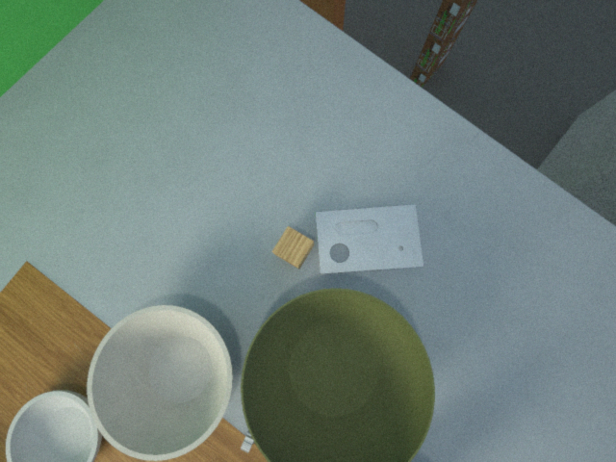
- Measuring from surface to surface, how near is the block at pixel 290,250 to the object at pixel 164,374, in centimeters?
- 9.9 cm
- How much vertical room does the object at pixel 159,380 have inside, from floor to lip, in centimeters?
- 5.4 cm
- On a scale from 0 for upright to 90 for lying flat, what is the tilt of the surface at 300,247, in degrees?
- 89 deg
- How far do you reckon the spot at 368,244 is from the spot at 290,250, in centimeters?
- 9.5 cm
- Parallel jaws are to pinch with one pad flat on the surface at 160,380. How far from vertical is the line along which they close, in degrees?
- 0 deg
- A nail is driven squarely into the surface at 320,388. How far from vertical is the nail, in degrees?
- 0 deg
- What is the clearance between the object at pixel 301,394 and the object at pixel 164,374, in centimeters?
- 1.6 cm
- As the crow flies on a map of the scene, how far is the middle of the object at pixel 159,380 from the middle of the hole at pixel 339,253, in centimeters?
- 22.7 cm
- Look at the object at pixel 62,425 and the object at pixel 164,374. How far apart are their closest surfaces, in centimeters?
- 3.0 cm
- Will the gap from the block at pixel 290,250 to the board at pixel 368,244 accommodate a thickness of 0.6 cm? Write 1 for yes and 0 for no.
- 0
